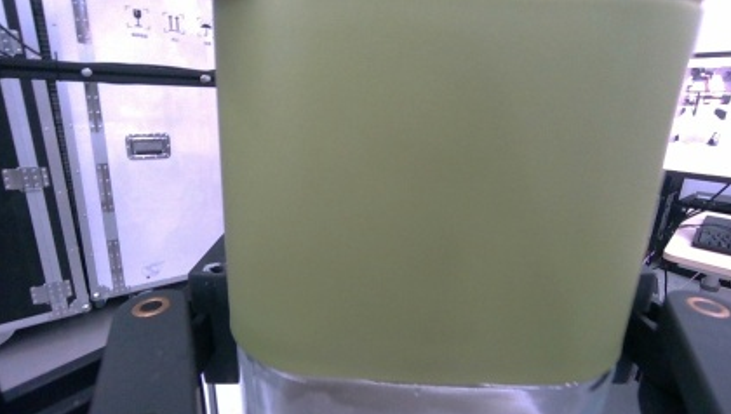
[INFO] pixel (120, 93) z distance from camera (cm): 144.8
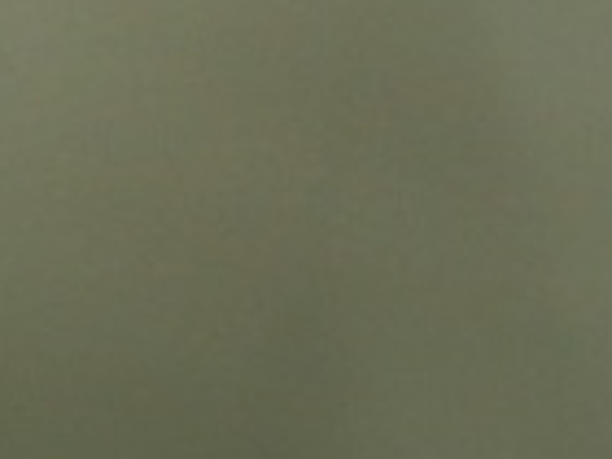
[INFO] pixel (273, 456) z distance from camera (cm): 6.1
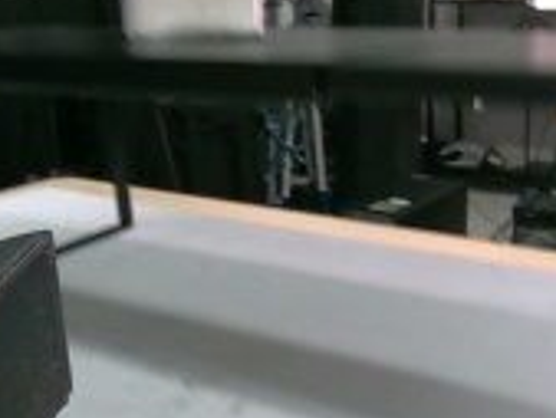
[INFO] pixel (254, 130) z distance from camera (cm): 226.7
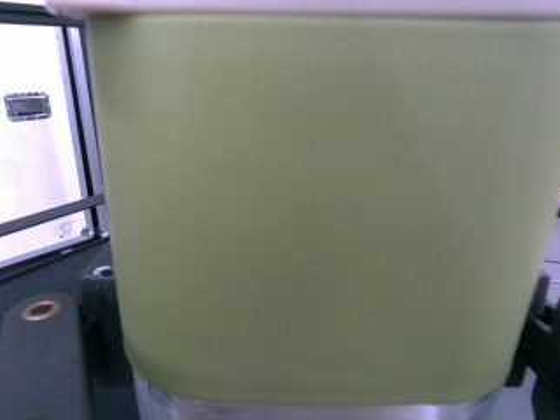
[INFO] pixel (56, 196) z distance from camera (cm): 158.6
